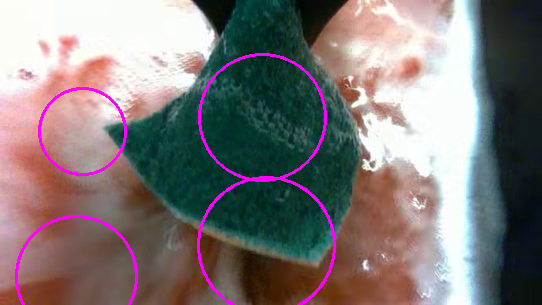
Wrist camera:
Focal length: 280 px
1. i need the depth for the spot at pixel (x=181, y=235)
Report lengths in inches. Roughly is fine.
~3 inches
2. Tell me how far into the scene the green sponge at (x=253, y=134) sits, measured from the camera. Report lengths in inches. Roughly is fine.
~3 inches
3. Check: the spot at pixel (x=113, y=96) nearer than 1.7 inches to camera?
no
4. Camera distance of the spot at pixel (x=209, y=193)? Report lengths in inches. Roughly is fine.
~3 inches
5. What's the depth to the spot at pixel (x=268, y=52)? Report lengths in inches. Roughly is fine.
~3 inches
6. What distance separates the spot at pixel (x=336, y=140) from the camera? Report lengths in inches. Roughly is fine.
~3 inches
